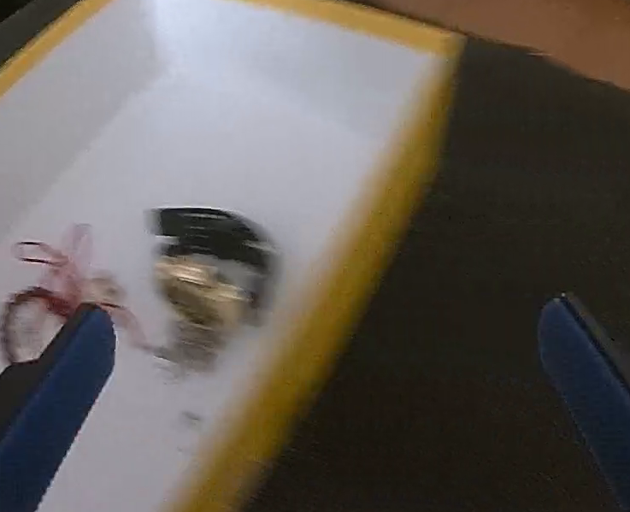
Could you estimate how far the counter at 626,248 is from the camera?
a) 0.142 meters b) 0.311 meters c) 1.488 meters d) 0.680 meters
b

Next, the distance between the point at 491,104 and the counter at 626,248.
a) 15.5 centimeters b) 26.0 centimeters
a

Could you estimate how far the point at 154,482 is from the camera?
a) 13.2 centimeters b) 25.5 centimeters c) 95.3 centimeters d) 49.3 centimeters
b

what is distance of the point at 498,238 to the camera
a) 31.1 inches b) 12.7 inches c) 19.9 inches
b

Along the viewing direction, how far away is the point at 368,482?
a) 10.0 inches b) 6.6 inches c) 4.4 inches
a

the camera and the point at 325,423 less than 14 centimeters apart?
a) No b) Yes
a

